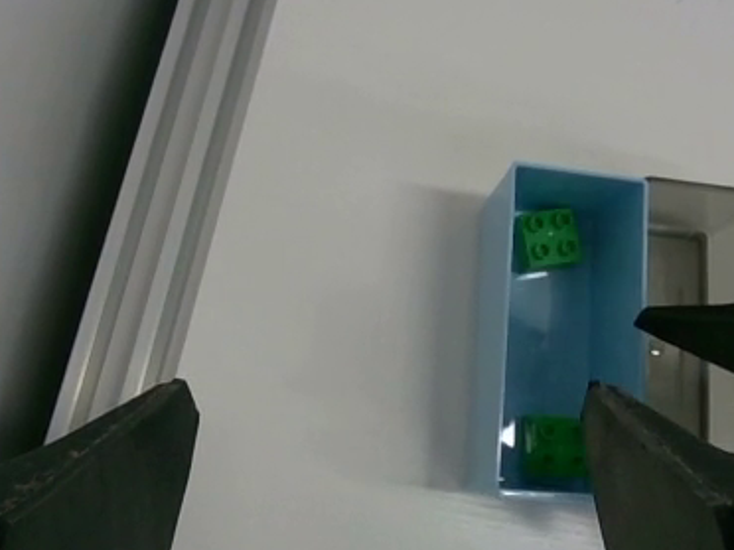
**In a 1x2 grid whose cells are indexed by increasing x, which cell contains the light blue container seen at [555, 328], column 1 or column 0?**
column 1

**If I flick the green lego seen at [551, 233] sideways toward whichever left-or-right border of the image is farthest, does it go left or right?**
left

